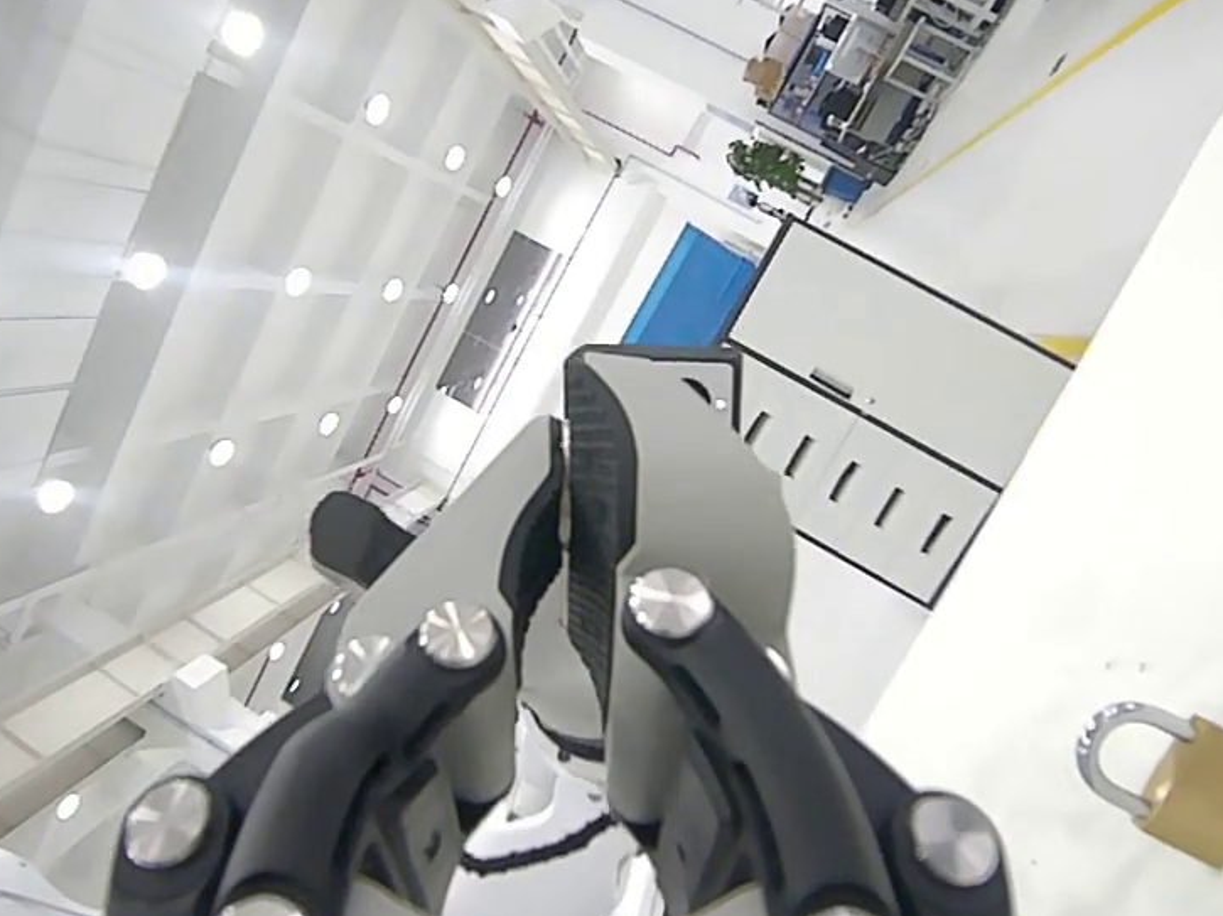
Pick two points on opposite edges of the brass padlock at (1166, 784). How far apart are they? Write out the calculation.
Actual size ≈ 4.4 cm
Endpoints: (1144, 830), (1200, 717)
Size in the image = √((1200 − 1144)² + (830 − 717)²) = 126 px
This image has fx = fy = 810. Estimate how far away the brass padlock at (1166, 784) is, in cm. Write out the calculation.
Depth = focal length × actual size / size in the image = 810 × 4.4 / 126 = 28.3 cm
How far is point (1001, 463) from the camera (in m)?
2.169
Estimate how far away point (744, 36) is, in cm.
485.5
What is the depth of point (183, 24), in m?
3.498
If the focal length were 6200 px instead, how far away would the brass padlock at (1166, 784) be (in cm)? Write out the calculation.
Depth = focal length × actual size / size in the image = 6200 × 4.4 / 126 = 216.5 cm
